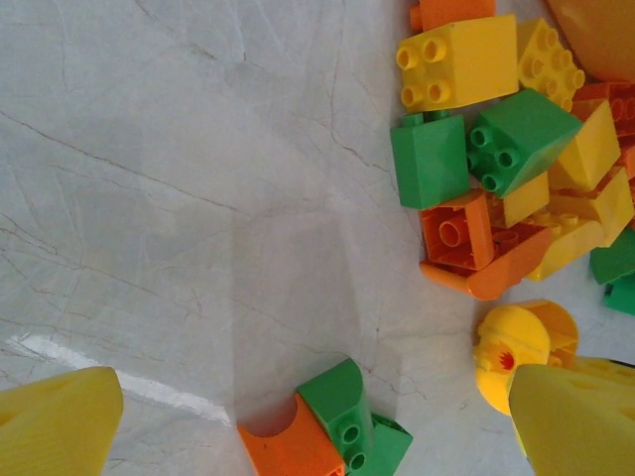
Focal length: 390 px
Which side edge, right or left, would the orange lego at [454, 227] leave the frame through if it took the longest horizontal path out?
left

Which vertical edge of the picture, left or right, is furthest from the orange lego at [454, 227]?
left

Suppose the gripper picks items starting from the bottom of the frame and working up. Which of the green faced brick at [519, 136] or the orange lego at [454, 227] does it pick first?
the orange lego

